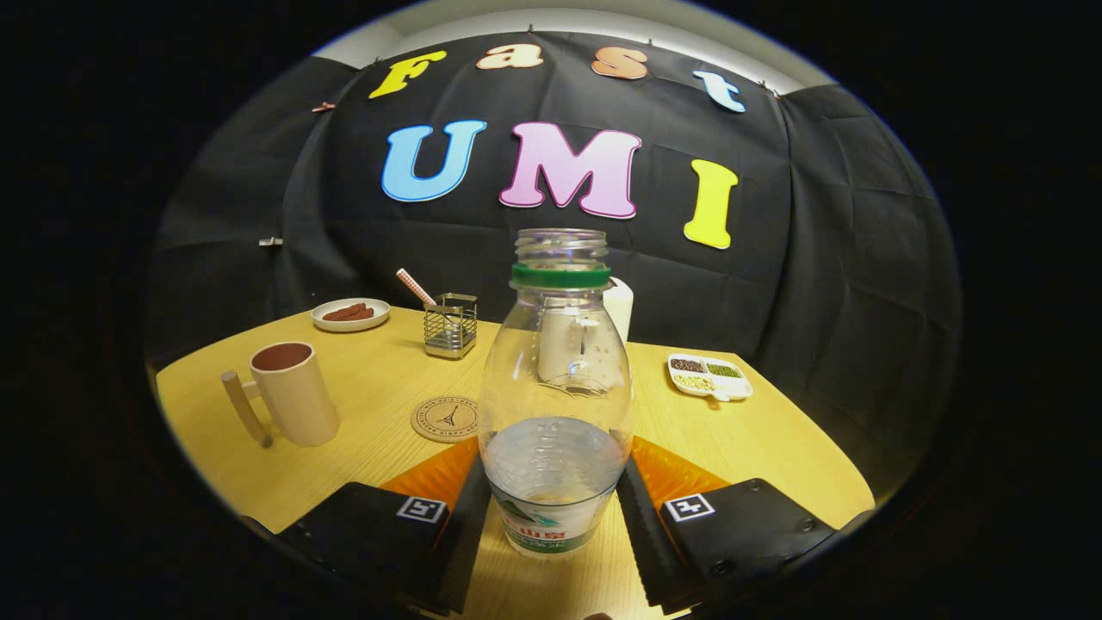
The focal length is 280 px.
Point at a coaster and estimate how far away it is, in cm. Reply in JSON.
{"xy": [445, 416], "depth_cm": 27.7}
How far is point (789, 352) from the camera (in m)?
0.650
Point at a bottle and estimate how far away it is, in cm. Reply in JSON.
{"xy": [556, 375], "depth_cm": 8.5}
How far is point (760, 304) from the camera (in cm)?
69.2
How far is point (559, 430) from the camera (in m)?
0.086
